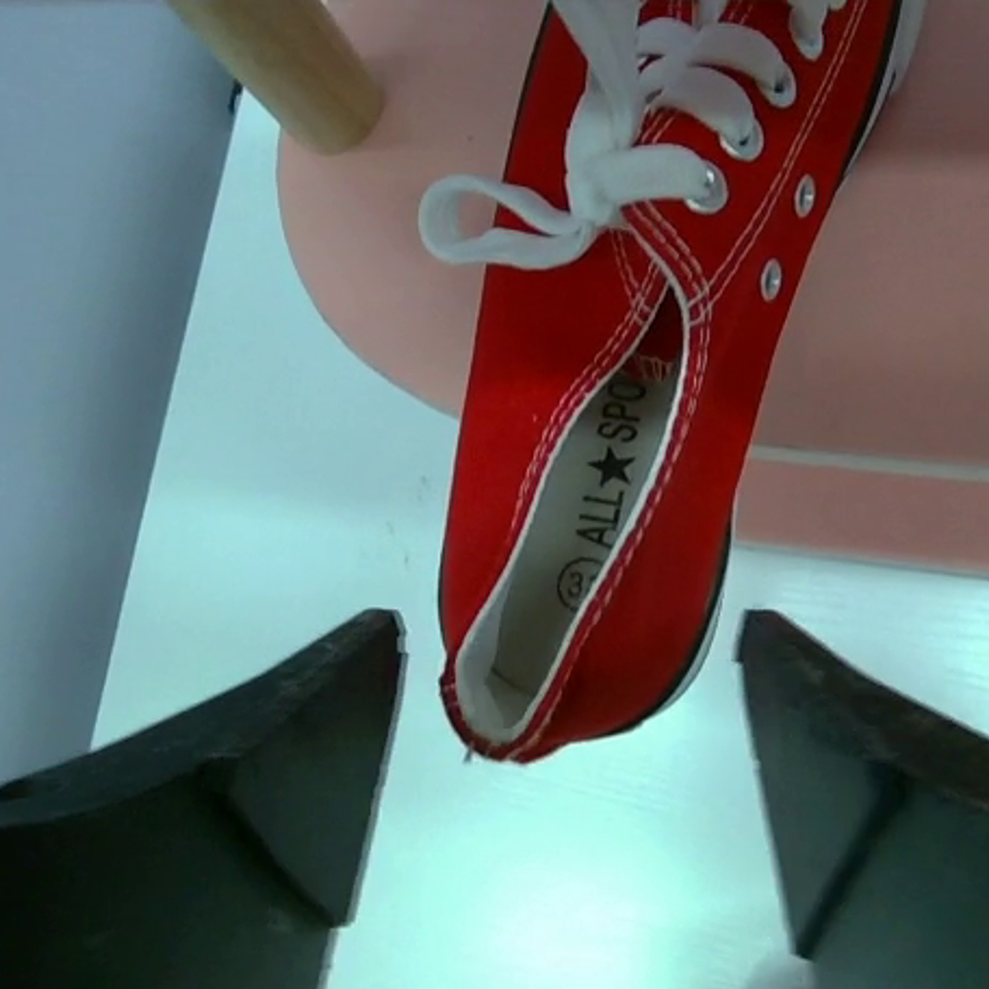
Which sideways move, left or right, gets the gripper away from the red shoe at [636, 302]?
left
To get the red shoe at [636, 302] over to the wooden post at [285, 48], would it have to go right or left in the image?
left
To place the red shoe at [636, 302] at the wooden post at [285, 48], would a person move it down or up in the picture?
up
